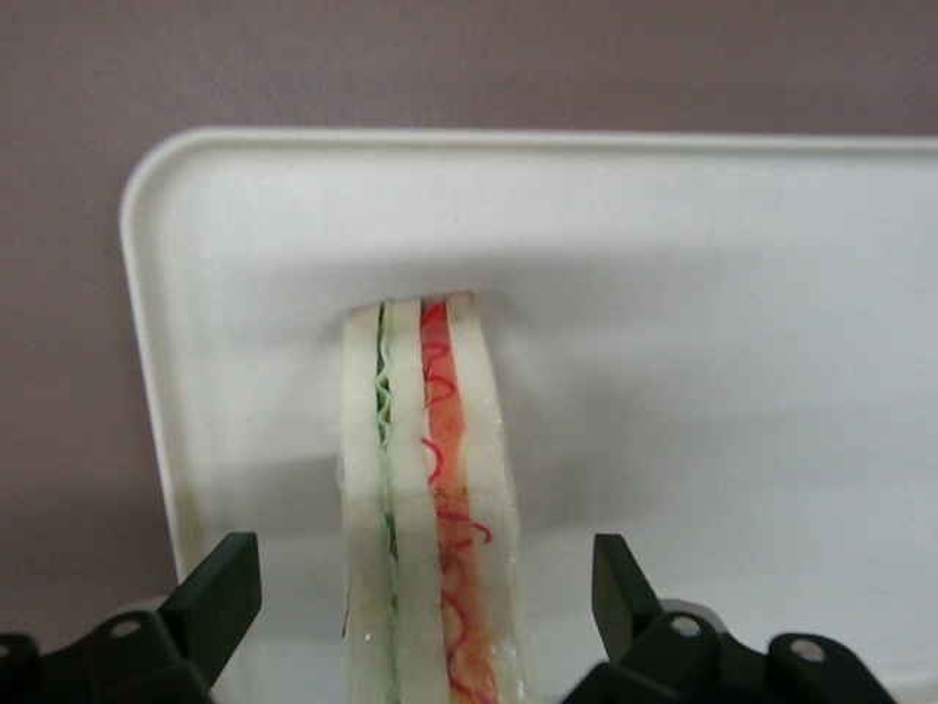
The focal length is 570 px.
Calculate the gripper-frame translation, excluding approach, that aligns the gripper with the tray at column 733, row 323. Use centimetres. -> Right by 11.6 cm, up by 5.6 cm.
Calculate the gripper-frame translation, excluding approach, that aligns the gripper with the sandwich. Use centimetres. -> Left by 0.1 cm, up by 1.1 cm.
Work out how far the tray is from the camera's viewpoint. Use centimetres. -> 22.6 cm.
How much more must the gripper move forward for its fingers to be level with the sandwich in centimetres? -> 0.5 cm.
